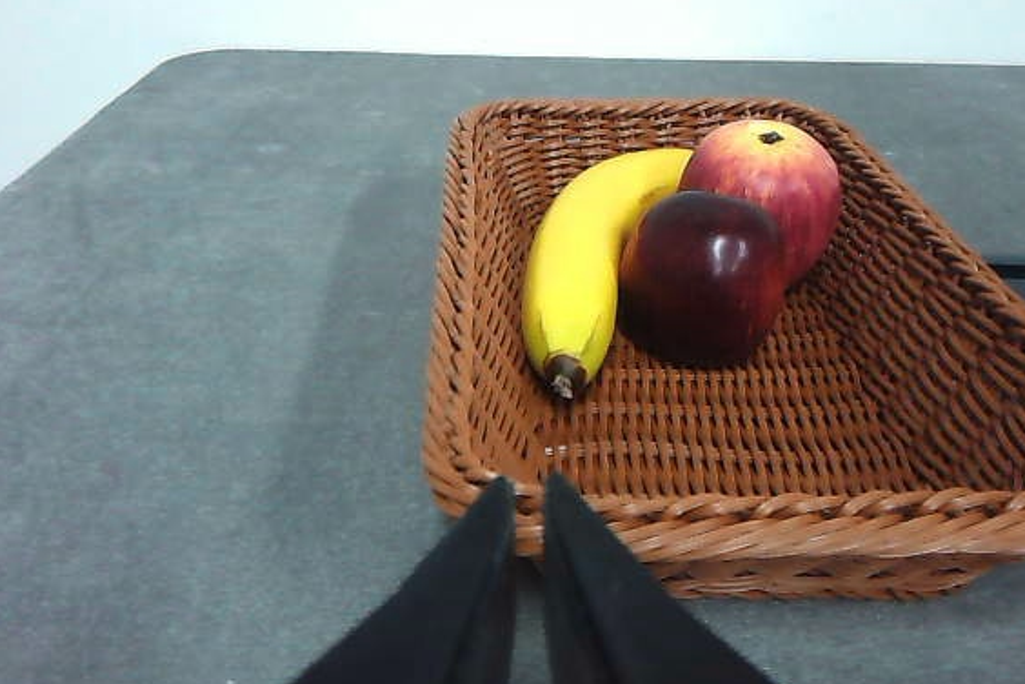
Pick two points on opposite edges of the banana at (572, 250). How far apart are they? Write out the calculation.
Real size ≈ 3.9 cm
Edge pixels: (534, 234), (618, 270)
Size in pixels = √((618 - 534)² + (270 - 234)²) = 91 px
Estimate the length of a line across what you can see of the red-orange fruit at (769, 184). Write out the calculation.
Real size ≈ 6.7 cm
Edge pixels: (713, 132), (829, 239)
Size in pixels = √((829 - 713)² + (239 - 132)²) = 158 px
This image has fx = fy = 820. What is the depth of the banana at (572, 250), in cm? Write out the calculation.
Distance = focal length · real size / size in pixels = 820 · 3.9 / 91 = 35.1 cm
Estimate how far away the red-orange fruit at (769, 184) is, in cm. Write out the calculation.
Distance = focal length · real size / size in pixels = 820 · 6.7 / 158 = 34.8 cm
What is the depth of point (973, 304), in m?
0.284
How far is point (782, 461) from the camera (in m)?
0.285
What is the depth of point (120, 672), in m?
0.224
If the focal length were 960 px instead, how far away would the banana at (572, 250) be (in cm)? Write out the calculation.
Distance = focal length · real size / size in pixels = 960 · 3.9 / 91 = 41.1 cm
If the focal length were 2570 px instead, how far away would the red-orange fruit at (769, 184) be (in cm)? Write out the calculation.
Distance = focal length · real size / size in pixels = 2570 · 6.7 / 158 = 109.0 cm
